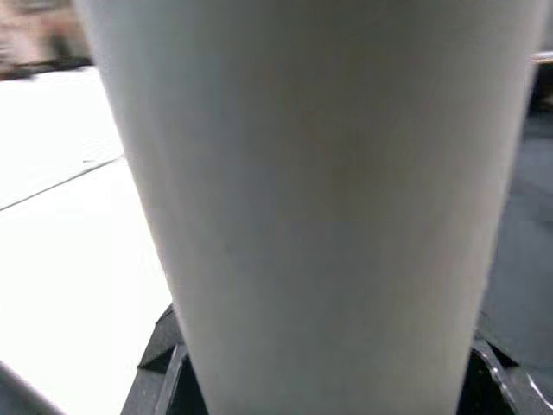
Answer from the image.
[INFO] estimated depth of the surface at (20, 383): 20.4 cm
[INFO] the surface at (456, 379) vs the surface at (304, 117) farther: The surface at (456, 379)
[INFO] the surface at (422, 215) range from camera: 4.7 cm
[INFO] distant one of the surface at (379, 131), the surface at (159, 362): The surface at (159, 362)
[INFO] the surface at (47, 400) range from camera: 19.1 cm
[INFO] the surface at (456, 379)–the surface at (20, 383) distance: 24.0 cm
